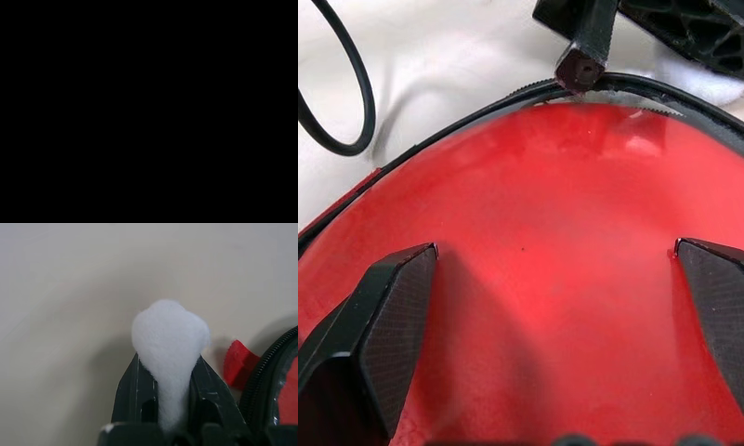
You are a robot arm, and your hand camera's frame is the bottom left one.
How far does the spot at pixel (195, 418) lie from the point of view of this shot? 6.2 cm, roughly.
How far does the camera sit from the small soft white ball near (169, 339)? It's about 6.9 cm away.
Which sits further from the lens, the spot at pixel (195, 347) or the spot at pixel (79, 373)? Looks like the spot at pixel (79, 373).
